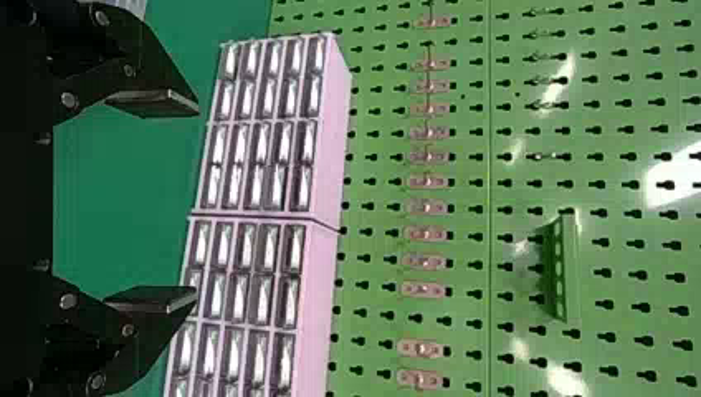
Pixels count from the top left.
[request] Say the depth of the drawers at (273,141). Roughly is fine.
[reply] 598 mm
[request] How far is the spot at pixel (324,25) from me, looking through this camera? Roughly is fine.
[reply] 812 mm
[request] Relative to the camera, is the spot at pixel (343,81) nearer than the spot at pixel (305,321)?
[reply] no
